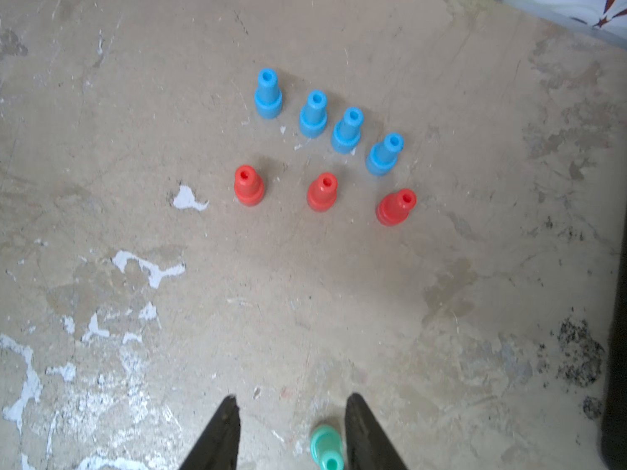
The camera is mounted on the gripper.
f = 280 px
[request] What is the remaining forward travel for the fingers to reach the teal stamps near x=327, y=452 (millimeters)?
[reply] 57mm
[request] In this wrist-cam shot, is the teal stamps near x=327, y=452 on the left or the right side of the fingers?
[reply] right
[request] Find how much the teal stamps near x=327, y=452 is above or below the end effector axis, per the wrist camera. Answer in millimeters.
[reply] down: 122mm
